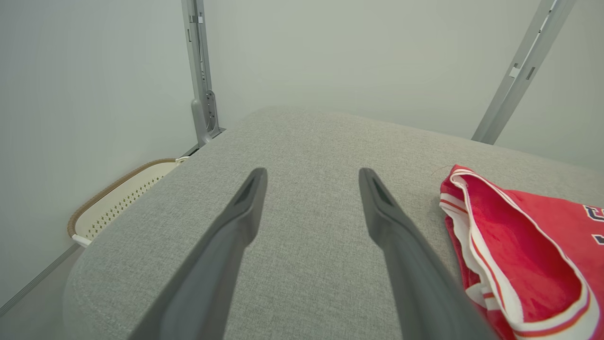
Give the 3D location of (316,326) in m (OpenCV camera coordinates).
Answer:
(0.012, 0.124, 0.184)

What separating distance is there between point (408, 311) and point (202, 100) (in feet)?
2.87

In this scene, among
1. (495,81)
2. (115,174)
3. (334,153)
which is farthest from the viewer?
(495,81)

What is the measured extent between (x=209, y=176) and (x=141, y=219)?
8.9cm

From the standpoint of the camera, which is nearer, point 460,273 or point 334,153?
point 460,273

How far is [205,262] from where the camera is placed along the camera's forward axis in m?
0.07

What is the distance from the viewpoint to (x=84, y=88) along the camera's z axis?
429 millimetres

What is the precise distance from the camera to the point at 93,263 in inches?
8.29

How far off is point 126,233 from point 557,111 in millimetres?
1033

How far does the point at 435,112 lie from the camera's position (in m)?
0.72

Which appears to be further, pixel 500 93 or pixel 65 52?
pixel 500 93

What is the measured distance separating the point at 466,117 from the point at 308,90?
1.677 ft

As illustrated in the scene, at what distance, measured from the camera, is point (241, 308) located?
0.19 m

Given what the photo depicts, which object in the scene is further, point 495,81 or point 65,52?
point 495,81

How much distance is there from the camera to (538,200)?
9.40 inches

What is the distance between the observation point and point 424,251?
66 millimetres

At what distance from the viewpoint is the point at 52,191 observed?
0.41 meters

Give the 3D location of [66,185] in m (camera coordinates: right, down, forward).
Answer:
(-0.462, 0.032, 0.434)

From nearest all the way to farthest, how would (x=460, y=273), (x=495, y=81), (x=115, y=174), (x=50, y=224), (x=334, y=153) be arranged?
(x=460, y=273)
(x=334, y=153)
(x=50, y=224)
(x=115, y=174)
(x=495, y=81)

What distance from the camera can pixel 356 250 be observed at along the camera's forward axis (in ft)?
0.75

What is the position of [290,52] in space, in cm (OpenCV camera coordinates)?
(-3.8, -38.2, 73.9)

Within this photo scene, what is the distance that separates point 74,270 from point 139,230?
0.07m

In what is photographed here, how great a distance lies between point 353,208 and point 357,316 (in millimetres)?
109
